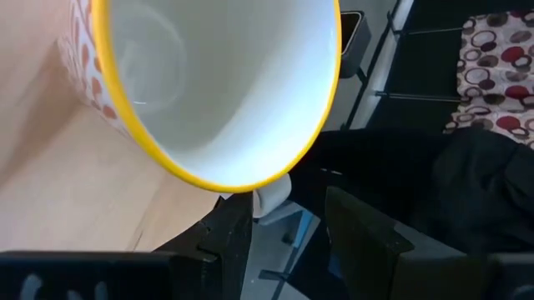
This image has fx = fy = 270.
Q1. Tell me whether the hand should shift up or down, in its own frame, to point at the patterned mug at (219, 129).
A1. Up.

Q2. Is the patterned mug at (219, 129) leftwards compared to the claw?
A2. Yes.

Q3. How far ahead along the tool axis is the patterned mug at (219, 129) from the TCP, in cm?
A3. Approximately 2.6cm.

